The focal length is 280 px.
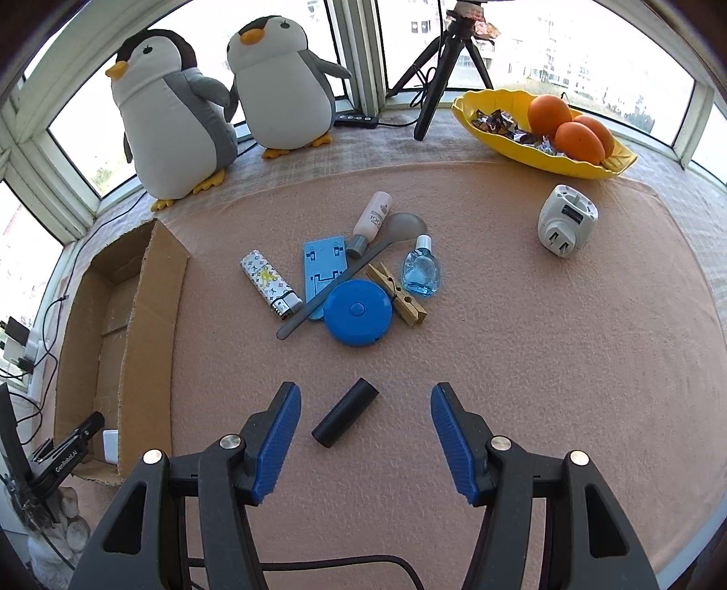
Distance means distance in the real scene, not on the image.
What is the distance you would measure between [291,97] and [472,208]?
26.0cm

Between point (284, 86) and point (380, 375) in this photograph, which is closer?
point (380, 375)

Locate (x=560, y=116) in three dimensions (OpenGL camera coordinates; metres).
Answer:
(0.276, 0.281, -0.248)

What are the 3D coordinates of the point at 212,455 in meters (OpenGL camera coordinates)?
(-0.044, -0.041, -0.066)

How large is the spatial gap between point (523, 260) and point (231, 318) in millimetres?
266

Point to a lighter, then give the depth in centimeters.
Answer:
[271, 284], 23.0 centimeters

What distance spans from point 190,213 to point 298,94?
21.6 centimetres

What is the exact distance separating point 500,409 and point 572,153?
0.33m

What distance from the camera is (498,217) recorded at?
0.24 m

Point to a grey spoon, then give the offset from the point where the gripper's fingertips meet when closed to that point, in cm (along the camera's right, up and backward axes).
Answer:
(404, 226), offset (3.4, 11.6, -11.1)

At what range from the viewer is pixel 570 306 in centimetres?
19.5

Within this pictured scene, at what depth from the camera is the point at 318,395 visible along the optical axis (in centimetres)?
19.5

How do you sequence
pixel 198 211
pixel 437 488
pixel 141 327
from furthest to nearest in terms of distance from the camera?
pixel 198 211, pixel 141 327, pixel 437 488

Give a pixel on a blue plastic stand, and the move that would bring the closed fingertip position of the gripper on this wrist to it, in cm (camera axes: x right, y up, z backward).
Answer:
[322,265], offset (-3.7, 7.9, -10.6)

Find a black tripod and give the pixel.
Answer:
(436, 77)

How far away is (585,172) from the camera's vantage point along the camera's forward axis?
21.4 centimetres

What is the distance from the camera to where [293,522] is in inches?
6.09

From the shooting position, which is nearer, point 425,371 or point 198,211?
point 425,371

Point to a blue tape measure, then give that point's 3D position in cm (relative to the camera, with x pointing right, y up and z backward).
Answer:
[358, 313], at (-0.4, 0.1, -20.1)

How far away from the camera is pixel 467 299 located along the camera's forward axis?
0.693 feet

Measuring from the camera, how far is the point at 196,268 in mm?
268

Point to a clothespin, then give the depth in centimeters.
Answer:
(395,295), 20.6 centimeters

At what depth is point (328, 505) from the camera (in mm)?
159
